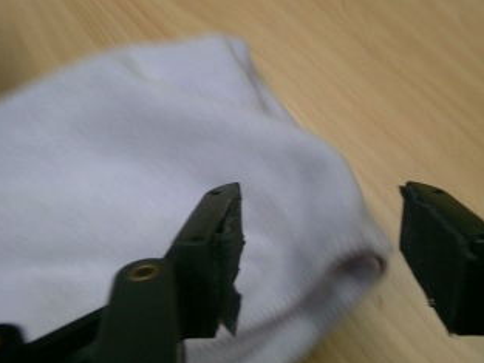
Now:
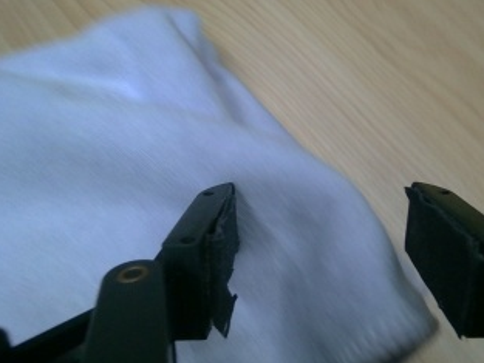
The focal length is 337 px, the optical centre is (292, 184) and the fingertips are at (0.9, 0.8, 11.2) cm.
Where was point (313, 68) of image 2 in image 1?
[320, 62]
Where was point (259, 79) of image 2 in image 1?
[280, 69]
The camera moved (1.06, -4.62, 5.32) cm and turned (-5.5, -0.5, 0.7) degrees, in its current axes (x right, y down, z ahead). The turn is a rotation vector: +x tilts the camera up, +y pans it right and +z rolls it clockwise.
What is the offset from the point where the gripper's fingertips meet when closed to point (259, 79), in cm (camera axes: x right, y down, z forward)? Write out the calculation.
Match in image 1: (280, 69)
Lens distortion: small
Corrected for the turn = (280, 69) rotated by (5.5, 0.5, -0.7) degrees = (281, 32)
Parallax in y = 32 - 79 = -47 px
Pixels from centre = 32 - 184 = -152 px
Depth = (focal length * move down - pixels from centre * move ahead) / parallax = (337 * (-4.62) - (-152) * 5.32) / (-47) = (-1556.94 - (-808.64)) / (-47) = -748.3 / (-47) = 15.9 cm
Right of the camera = (x - centre x) * depth / focal length = (259 - 292) * 15.9 / 337 = -1.6 cm
Down from the camera = (y - centre y) * depth / focal length = (79 - 184) * 15.9 / 337 = -5.0 cm
From the fingertips = (right, down, depth) - fingertips = (-1.6, -5.0, 15.9) - (0.9, 0.8, 11.2) = (-2.5, -5.8, 4.7) cm
Is that point where the fingertips would close? no
